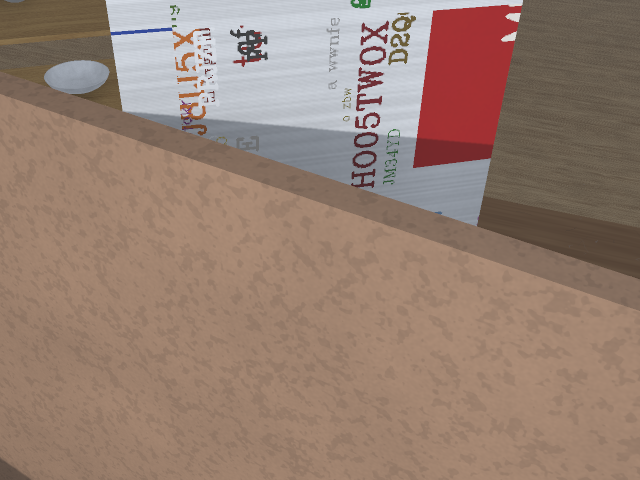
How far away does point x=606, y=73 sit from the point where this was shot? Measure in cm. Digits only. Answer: 220.5
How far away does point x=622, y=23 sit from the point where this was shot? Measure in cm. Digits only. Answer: 249.7
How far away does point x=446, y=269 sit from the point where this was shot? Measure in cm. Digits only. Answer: 10.3
